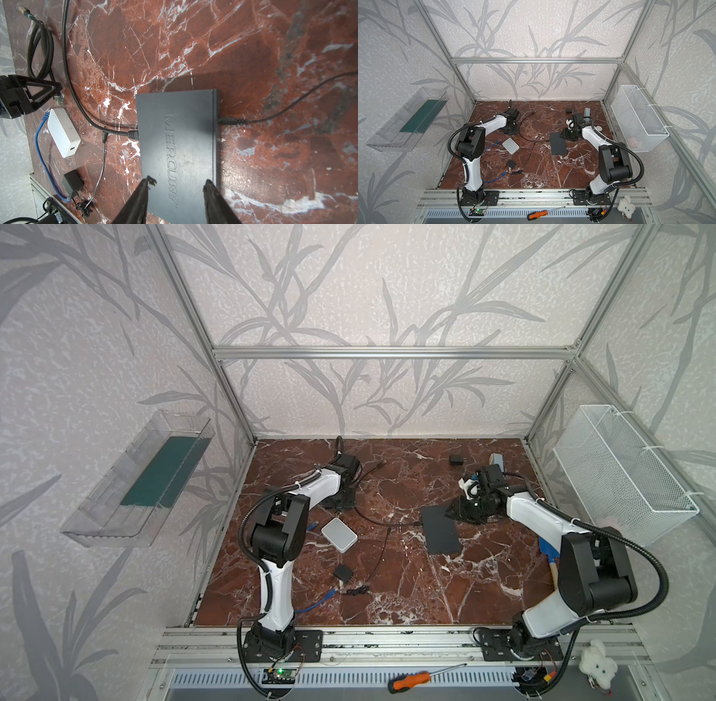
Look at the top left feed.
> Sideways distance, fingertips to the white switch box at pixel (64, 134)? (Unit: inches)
9.9 in left
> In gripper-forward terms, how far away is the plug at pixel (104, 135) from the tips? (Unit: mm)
roughly 138 mm
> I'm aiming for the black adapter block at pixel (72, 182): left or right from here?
left
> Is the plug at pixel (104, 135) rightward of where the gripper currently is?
no
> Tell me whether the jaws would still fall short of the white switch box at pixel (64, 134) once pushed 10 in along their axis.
no
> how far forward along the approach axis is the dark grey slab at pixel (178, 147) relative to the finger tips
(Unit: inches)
roughly 2.0 in
